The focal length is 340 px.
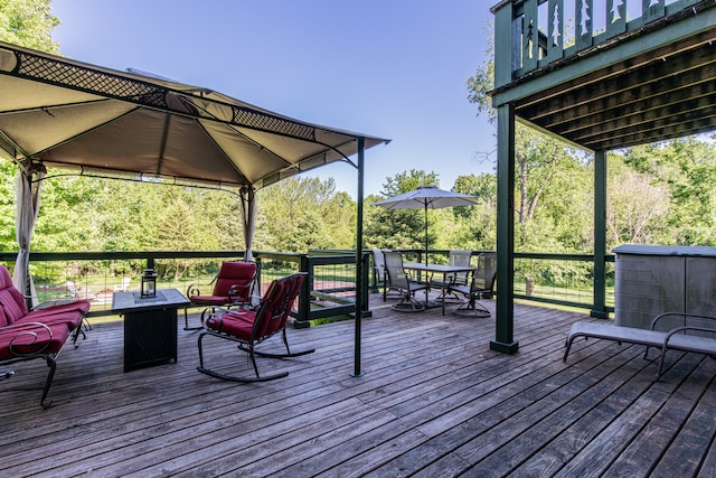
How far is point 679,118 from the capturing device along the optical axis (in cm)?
429

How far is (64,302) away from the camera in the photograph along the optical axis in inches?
155

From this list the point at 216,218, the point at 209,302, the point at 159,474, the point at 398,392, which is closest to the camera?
the point at 159,474

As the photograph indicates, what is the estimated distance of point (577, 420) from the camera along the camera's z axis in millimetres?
2297

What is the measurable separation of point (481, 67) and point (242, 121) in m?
15.3

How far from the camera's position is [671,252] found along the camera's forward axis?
3.93m

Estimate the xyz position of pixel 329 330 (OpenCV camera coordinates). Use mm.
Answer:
(-377, 1212, 4551)

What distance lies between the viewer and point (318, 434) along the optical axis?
6.93ft

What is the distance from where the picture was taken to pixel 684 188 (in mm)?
11805

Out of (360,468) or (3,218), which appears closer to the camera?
(360,468)

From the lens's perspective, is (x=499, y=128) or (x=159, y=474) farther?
(x=499, y=128)

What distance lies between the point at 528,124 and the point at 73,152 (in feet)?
20.7

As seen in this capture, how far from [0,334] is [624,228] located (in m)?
17.7

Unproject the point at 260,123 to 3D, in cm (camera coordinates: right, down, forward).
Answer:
(-85, -100, 300)

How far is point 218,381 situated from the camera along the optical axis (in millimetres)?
2924

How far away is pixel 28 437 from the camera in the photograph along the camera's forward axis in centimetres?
207

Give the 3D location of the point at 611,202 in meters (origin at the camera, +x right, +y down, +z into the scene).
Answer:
(10.47, -1.53, 14.23)

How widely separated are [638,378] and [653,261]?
67.8 inches

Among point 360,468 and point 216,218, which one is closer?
point 360,468

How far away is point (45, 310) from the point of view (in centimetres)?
352

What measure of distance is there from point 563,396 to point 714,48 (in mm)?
3151

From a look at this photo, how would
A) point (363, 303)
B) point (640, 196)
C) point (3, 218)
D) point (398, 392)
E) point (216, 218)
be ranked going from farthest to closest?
point (216, 218) → point (640, 196) → point (3, 218) → point (363, 303) → point (398, 392)

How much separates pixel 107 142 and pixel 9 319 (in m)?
2.68
